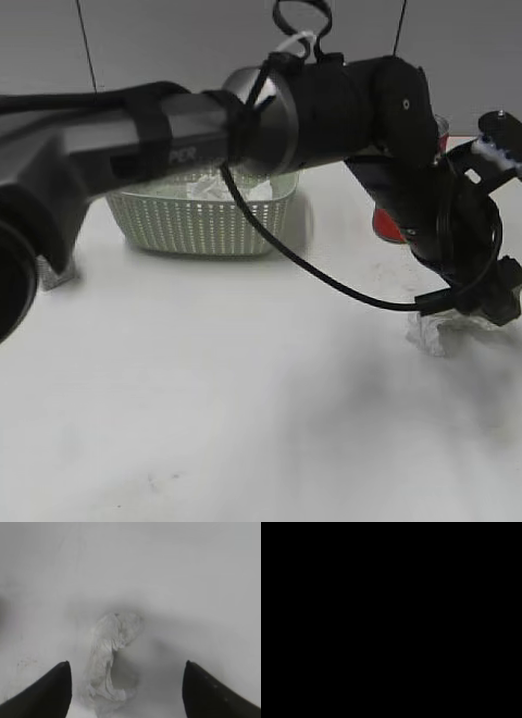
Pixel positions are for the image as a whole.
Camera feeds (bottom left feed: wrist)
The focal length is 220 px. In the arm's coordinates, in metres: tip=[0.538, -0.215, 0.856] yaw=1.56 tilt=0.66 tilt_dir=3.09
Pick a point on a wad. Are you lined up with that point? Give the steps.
Wad: pixel (110, 664)
Going straight down, the gripper lands at: (120, 681)
Error right in the image ≈ -0.012 m
Error up in the image ≈ 0.017 m
Image right, in the arm's axes = (cos(yaw), sin(yaw)) = (cos(1.56), sin(1.56)) = (0.011, 1.000)
Image up, in the arm's axes = (-sin(yaw), cos(yaw)) = (-1.000, 0.011)
Move = error right × image right + error up × image up = -0.012 × (0.011, 1.000) + 0.017 × (-1.000, 0.011) = (-0.017, -0.012) m
Goal = tip + move = (0.538, -0.215) + (-0.017, -0.012) = (0.521, -0.227) m
Length of the move = √((-0.017)² + (-0.012)²) = 0.021 m
Lined up (within 0.02 m)? 0.021 ≥ 0.02, so no
